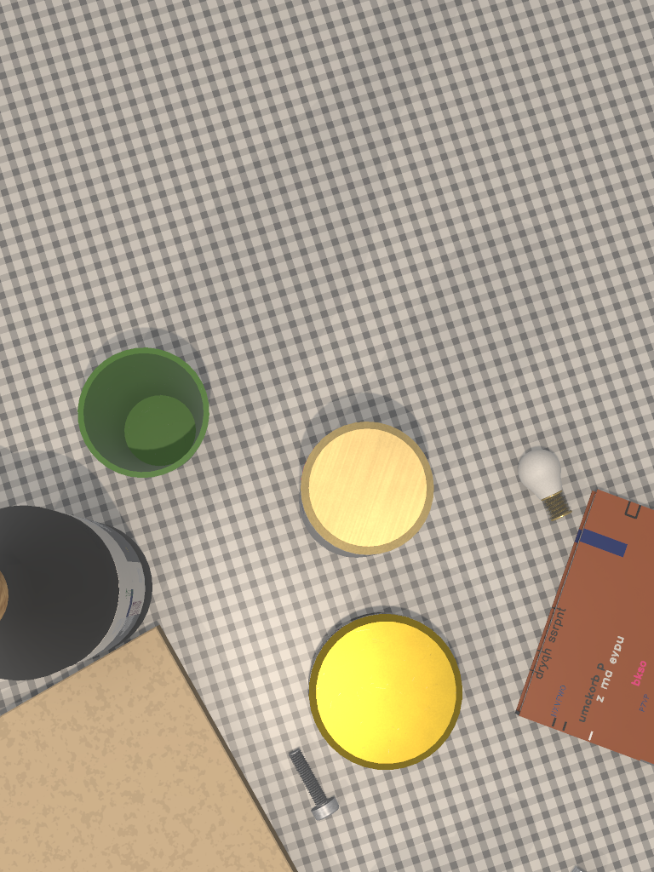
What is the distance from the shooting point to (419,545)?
77.1cm

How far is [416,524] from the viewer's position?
2.137 ft

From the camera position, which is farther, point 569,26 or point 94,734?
point 569,26

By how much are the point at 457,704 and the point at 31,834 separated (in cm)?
24.4

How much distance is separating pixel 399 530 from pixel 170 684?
17.5 centimetres

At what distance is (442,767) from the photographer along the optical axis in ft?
2.488

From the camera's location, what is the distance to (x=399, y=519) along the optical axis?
650 mm

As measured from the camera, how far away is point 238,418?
2.545 ft

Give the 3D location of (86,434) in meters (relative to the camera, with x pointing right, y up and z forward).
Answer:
(-0.123, 0.001, 0.680)

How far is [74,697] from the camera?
0.733 m

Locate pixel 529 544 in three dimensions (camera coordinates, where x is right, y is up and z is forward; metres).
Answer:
(0.118, -0.063, 0.773)

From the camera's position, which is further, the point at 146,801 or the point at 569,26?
the point at 569,26

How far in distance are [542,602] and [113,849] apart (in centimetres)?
27.8

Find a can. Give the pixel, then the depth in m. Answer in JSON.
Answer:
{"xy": [365, 490], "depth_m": 0.651}

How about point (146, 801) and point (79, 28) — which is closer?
point (146, 801)

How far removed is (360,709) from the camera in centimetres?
72.6

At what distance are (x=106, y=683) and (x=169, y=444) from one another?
5.50 inches

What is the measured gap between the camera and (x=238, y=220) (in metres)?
0.788
